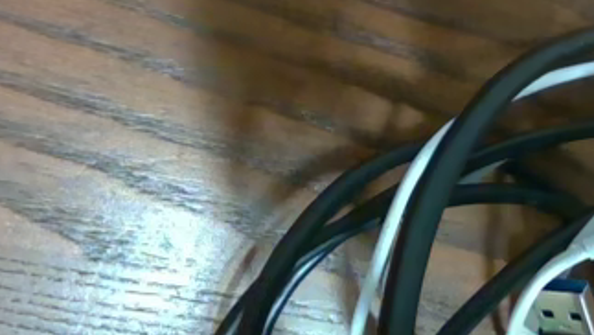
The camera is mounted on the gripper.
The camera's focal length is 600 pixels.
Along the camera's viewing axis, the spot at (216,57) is thirteen centimetres out.
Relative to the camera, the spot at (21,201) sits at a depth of fourteen centimetres.
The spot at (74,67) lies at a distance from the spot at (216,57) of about three centimetres.
